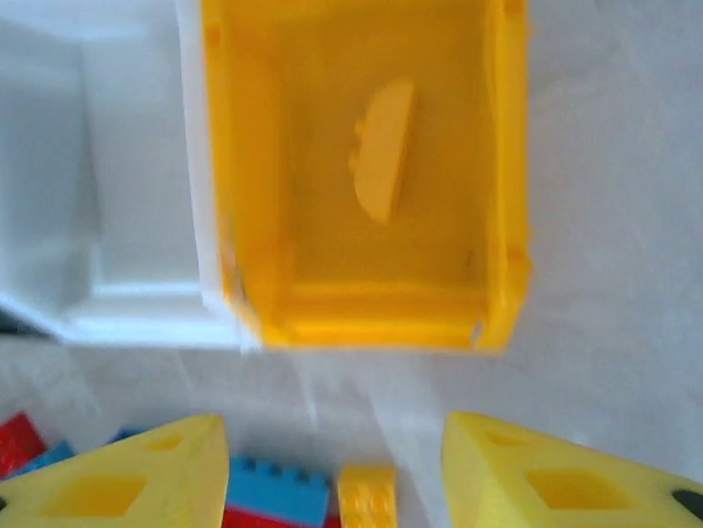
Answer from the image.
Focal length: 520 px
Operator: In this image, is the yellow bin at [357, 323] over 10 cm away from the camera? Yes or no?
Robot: yes
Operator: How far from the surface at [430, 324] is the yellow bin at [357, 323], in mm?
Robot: 34 mm
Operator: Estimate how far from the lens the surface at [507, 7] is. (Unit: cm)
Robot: 18.0 cm
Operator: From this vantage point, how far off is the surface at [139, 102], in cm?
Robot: 28.4 cm
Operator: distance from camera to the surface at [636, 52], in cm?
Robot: 24.4 cm
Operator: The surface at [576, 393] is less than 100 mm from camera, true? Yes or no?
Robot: no
